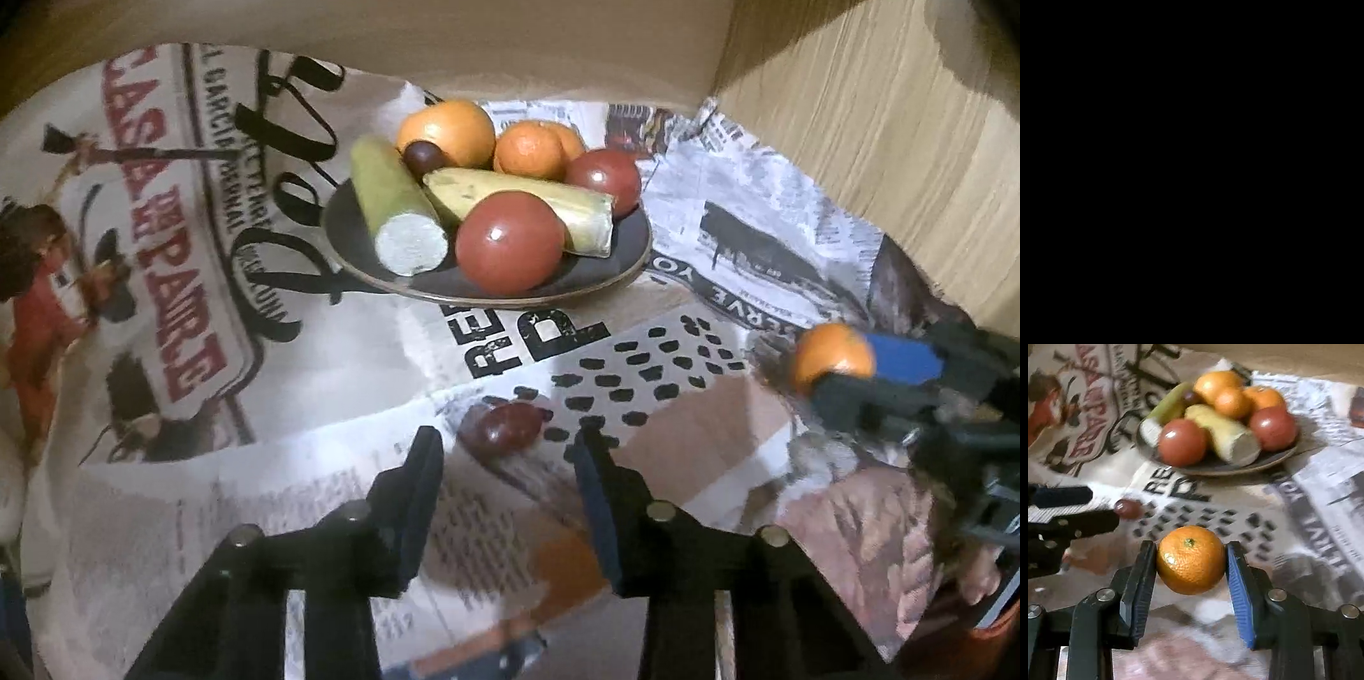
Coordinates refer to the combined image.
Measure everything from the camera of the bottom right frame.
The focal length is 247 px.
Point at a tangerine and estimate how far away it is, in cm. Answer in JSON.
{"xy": [1190, 560], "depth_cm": 10.7}
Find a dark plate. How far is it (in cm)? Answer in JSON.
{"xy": [1275, 458], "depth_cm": 22.4}
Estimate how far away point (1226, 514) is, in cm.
20.6
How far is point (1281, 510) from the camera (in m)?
0.200
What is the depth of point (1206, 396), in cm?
29.1
